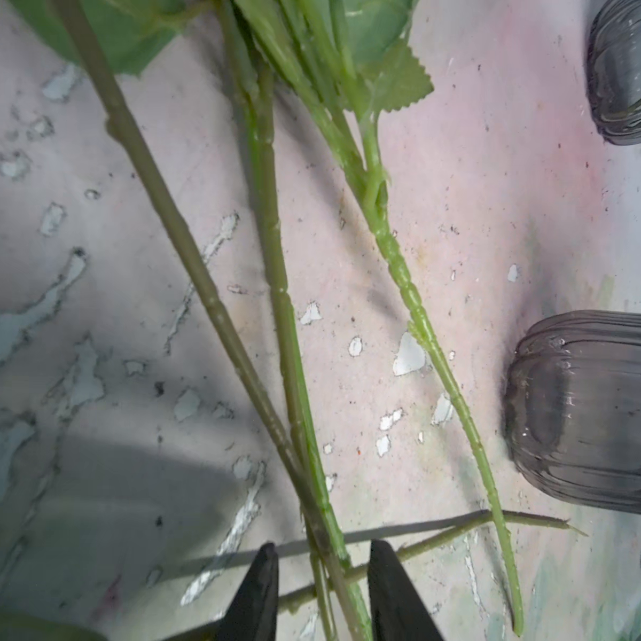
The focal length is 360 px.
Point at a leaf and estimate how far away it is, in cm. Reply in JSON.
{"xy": [398, 81], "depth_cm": 10.3}
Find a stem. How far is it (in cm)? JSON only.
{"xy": [120, 125], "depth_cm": 8.7}
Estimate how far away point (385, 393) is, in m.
0.147
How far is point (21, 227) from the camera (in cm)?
7.8
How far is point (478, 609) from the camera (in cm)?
19.7
